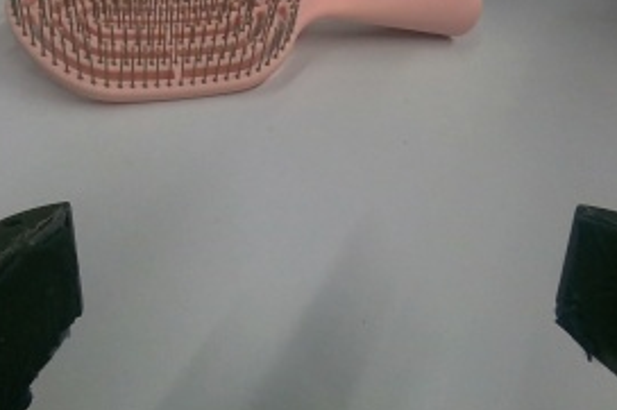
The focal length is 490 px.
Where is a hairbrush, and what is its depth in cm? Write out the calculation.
Position in the image: (155, 26)
Opposite edges: (9, 22), (472, 26)
Size in the image = sqrt((472 - 9)^2 + (26 - 22)^2) = 463 px
True size ≈ 22.3 cm
Depth = focal length * true size / size in the image = 490 * 22.3 / 463 = 23.6 cm
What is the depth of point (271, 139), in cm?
20.4
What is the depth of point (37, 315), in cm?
7.1
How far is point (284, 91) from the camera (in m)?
0.223
